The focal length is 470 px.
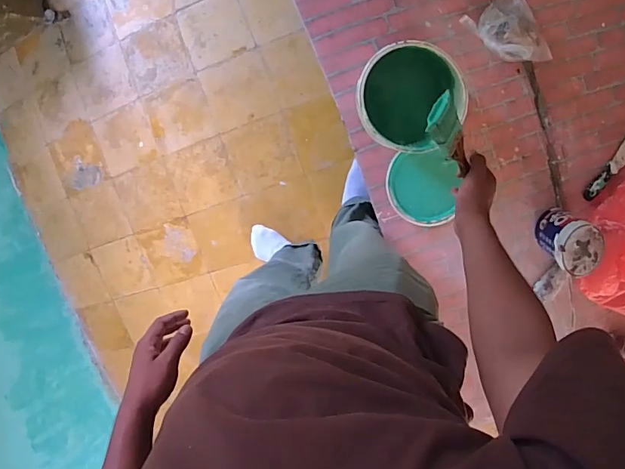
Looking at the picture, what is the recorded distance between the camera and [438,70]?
91.0 centimetres

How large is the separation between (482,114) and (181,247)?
1.012 m

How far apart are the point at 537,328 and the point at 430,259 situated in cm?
60.0

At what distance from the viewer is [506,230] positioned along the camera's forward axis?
3.187ft

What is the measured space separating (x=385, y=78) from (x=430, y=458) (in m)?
0.819

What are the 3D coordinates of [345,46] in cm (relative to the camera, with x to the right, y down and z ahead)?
(7.3, -37.8, 88.7)

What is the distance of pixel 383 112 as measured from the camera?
3.075 feet

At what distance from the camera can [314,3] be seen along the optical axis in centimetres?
85.8

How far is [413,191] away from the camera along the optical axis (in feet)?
3.117

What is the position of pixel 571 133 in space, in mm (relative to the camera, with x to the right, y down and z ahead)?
(576, -213, 889)

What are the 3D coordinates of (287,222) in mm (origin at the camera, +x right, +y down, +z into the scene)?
(-77, -38, 1429)

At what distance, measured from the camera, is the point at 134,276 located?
1518 mm

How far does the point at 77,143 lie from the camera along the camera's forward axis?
1411 millimetres

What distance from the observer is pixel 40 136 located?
4.591 ft

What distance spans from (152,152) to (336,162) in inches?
22.81

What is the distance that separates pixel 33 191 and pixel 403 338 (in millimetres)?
1500

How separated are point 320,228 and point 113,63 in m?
0.855

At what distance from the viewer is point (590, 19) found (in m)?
0.798
